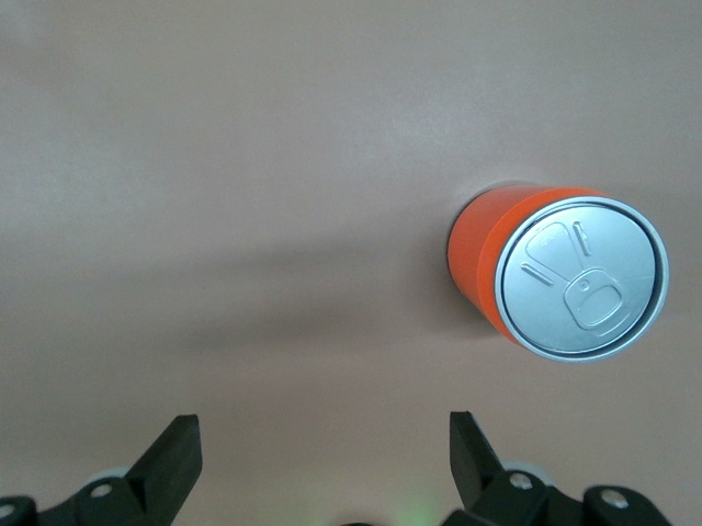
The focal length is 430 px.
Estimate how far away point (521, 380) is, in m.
0.636
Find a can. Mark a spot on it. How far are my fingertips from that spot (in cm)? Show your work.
Where the fingertips would meet: at (325, 419), depth ≈ 16.4 cm
Can: at (564, 267), depth ≈ 41.0 cm
Ahead = object depth - fingertip depth = 41.0 - 16.4 = 24.6 cm
Right of the fingertips ≈ 21.5 cm
Down from the fingertips ≈ -5.7 cm
Distance = √(ahead² + right² + down²) = √(24.6² + 21.5² + (-5.7)²) = 33.2 cm
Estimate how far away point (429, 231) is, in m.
0.599
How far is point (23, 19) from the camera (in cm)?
56.0
